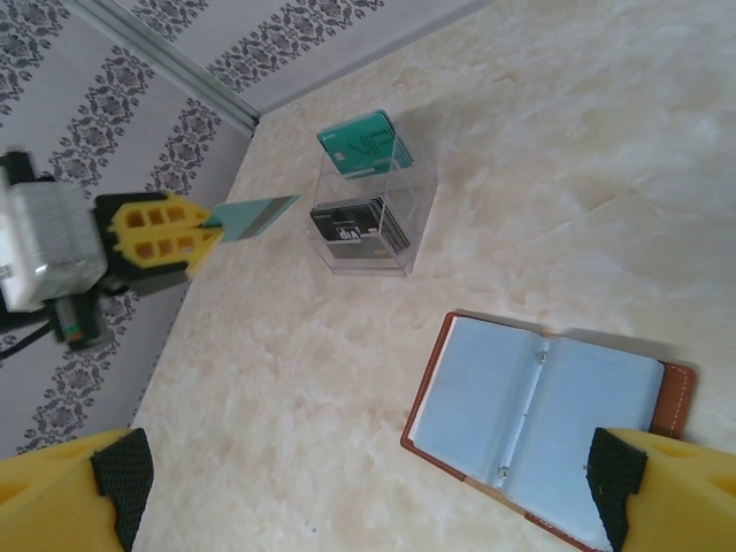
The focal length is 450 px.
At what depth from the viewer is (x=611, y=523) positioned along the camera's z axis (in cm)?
8.6

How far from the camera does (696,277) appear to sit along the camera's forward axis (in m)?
0.241

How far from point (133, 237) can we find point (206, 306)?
41.4 cm

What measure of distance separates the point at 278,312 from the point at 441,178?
233mm

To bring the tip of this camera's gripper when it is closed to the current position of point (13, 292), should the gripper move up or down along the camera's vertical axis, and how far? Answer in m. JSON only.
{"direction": "up", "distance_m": 0.030}

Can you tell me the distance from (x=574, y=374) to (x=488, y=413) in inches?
2.28

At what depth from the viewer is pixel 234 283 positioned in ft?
2.033

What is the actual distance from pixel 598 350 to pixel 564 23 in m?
0.296

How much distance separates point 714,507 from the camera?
6.1 centimetres

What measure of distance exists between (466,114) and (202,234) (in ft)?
0.903

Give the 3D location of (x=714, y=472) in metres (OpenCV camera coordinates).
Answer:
(0.054, 0.030, 0.070)

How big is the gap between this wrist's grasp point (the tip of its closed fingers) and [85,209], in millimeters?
166

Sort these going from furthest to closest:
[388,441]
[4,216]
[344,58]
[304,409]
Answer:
1. [344,58]
2. [304,409]
3. [388,441]
4. [4,216]

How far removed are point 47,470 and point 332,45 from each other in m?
0.686

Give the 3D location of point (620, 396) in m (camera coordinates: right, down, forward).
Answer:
(0.129, 0.059, 0.229)

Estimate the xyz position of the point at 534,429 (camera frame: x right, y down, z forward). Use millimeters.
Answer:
(93, 83, 253)

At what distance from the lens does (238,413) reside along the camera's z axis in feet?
1.588

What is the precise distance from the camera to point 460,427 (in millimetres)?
288

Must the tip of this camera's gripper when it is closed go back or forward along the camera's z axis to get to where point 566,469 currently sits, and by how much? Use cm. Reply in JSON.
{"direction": "forward", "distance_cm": 14.0}

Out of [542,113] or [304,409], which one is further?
[304,409]

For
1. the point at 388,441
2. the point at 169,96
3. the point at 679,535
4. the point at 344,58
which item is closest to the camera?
the point at 679,535

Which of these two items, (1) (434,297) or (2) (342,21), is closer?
(1) (434,297)

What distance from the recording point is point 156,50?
2.468 feet

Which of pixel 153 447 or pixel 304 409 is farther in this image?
pixel 153 447

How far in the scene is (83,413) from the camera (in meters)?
0.700

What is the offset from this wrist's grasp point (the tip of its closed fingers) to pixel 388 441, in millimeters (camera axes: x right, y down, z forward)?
(14, 84, 244)

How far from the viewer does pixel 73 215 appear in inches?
7.26
